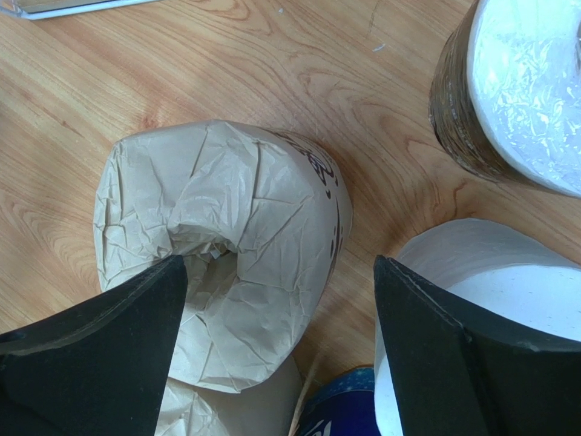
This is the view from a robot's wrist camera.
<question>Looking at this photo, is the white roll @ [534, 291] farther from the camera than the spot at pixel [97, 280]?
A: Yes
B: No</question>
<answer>B: No</answer>
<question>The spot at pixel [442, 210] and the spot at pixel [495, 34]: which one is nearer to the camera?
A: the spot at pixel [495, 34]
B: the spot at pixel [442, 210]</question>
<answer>A: the spot at pixel [495, 34]</answer>
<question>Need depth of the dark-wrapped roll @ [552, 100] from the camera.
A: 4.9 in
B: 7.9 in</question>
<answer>A: 4.9 in</answer>
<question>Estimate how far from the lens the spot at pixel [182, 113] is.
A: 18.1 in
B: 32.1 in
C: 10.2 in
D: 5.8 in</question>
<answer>C: 10.2 in</answer>
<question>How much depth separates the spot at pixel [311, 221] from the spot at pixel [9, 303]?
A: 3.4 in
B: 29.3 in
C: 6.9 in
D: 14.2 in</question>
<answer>C: 6.9 in</answer>
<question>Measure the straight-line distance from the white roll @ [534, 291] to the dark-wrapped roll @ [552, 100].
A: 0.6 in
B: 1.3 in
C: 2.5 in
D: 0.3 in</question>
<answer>C: 2.5 in</answer>
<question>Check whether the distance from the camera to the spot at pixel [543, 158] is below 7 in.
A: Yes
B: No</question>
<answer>A: Yes</answer>
